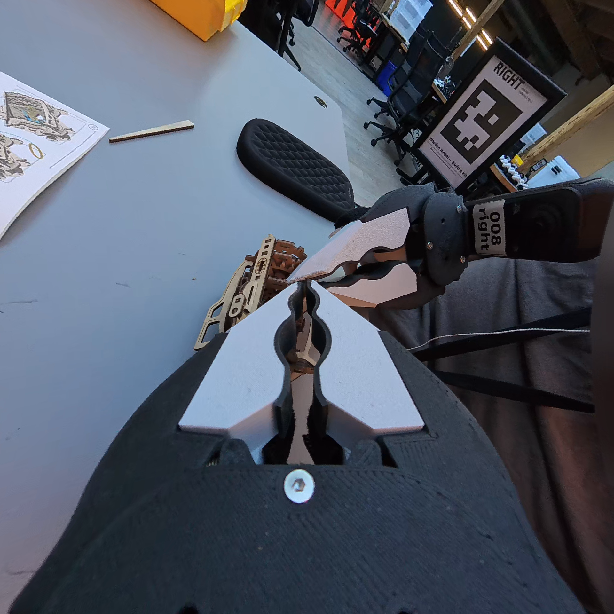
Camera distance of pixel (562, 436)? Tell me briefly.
Approximately 20.5 centimeters.

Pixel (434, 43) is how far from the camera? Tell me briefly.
Around 280.0 centimeters.

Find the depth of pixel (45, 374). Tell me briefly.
Looks like 13.5 centimeters.

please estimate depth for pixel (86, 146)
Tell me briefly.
It's roughly 20.9 centimeters from the lens.

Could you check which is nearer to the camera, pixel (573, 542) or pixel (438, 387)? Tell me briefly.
Closer: pixel (438, 387)

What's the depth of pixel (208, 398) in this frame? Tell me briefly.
Estimated at 7.2 centimeters.

